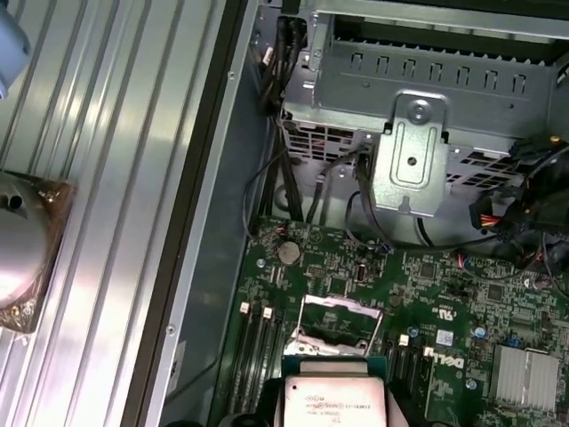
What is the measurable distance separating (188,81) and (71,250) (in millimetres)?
185

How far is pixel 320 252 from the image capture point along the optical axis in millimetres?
313

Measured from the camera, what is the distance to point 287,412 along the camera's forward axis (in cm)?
14.4

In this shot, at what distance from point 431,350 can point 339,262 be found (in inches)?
4.26

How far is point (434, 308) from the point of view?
0.994 feet

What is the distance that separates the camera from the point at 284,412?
0.144m

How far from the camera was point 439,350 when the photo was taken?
299mm

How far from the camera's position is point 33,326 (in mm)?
307

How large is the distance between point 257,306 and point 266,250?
0.162 ft

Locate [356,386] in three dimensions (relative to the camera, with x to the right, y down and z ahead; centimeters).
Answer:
(3.0, 6.9, 14.5)

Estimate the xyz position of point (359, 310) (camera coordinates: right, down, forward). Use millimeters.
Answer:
(66, 80, 305)

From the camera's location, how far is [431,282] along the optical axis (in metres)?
0.305

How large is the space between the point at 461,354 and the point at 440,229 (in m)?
0.108

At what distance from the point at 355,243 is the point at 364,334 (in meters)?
0.078

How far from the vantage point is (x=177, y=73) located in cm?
31.4

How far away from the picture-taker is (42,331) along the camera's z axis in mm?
307

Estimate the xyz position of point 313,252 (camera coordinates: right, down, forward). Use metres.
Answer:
(0.027, 0.030, 0.313)

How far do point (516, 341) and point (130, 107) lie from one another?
1.294ft
